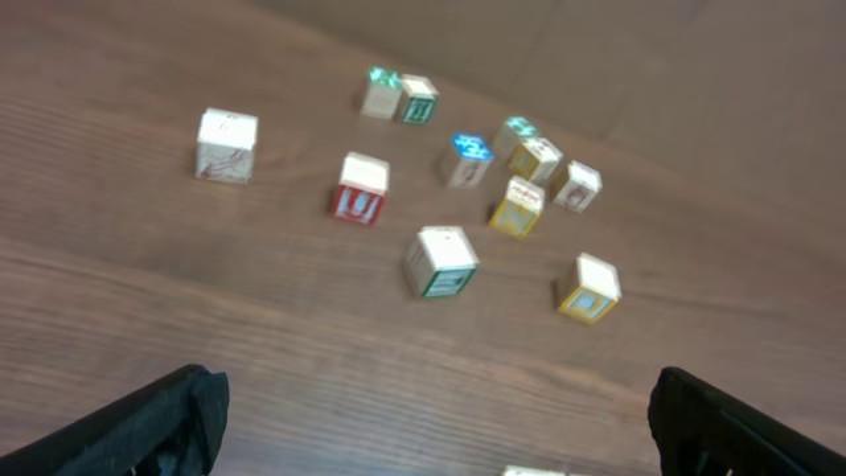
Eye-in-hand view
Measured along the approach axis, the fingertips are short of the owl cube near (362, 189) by 7 inches.
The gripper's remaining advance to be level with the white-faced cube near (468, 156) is 11 inches.
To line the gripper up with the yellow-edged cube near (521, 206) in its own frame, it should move 3 inches to the right and 2 inches down.
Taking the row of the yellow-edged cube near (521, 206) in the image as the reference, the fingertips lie below it.
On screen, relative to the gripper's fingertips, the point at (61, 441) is lower.
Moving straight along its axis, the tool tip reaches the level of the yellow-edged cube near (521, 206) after 9 inches.
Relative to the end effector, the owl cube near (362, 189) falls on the left.
